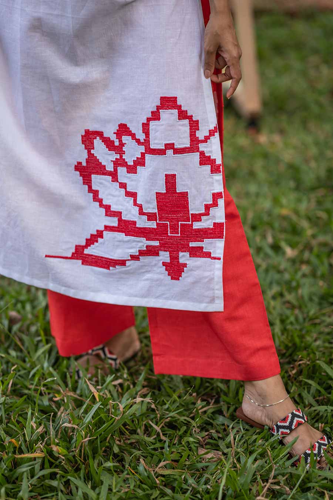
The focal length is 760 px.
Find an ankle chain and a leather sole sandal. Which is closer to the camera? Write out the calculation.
Ankle chain: pixel (266, 405), depth ≈ 133.2 cm
Leather sole sandal: pixel (103, 357), depth ≈ 157.8 cm
Comparison: 133.2 < 157.8
Answer: ankle chain
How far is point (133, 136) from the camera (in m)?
1.265
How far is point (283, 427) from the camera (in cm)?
130.9
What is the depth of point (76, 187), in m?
1.332
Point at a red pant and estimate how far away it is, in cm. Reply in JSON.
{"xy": [188, 329], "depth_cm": 138.6}
